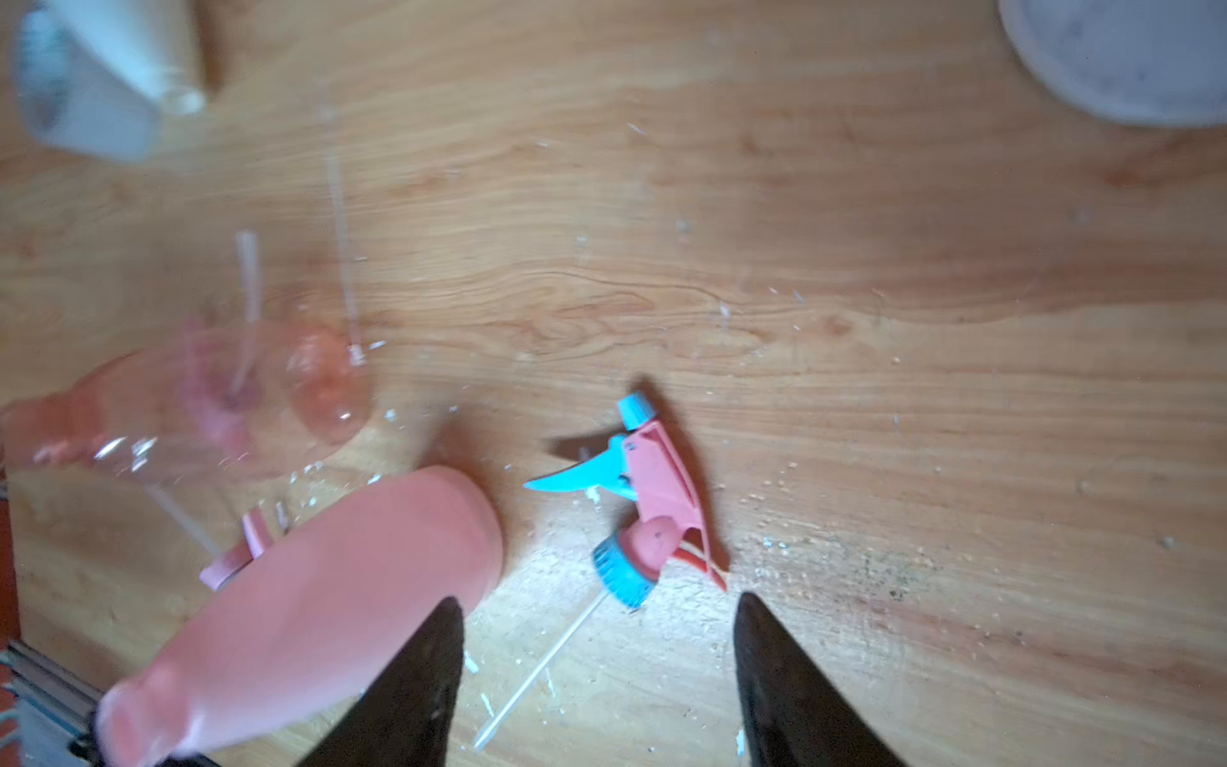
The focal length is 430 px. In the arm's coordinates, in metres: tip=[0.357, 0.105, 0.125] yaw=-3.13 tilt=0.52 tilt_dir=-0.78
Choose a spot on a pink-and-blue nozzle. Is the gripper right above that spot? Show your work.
Pink-and-blue nozzle: pixel (653, 490)
Spot straight below the gripper: (697, 460)
Error right in the picture ≈ -0.017 m
Error up in the picture ≈ -0.011 m
Picture right, in the arm's axes = (cos(yaw), sin(yaw)) = (cos(-3.13), sin(-3.13)) = (-1.000, -0.012)
Picture up, in the arm's axes = (-sin(yaw), cos(yaw)) = (0.012, -1.000)
Move = error right · picture right + error up · picture up = -0.017 · (-1.000, -0.012) + (-0.011) · (0.012, -1.000) = (0.017, 0.011) m
New position = tip + move = (0.357, 0.105) + (0.017, 0.011) = (0.374, 0.116) m
Length of the move = √(0.017² + 0.011²) = 0.02025 m
Lined up (within 0.02 m)? 0.02025 ≥ 0.02, so no
